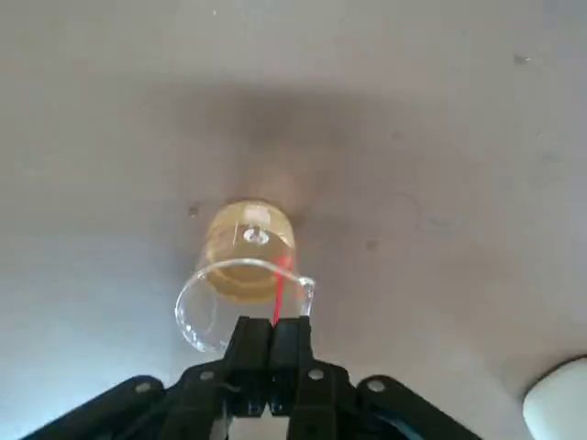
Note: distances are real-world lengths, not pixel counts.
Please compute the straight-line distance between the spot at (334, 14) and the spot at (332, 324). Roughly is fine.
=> 26 cm
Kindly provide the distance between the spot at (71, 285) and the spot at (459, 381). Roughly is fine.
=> 40 cm
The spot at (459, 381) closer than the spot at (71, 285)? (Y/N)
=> N
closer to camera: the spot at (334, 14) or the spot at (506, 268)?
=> the spot at (334, 14)
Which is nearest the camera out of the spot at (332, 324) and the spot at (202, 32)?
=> the spot at (202, 32)
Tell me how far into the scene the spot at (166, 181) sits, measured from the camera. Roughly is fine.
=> 27 cm
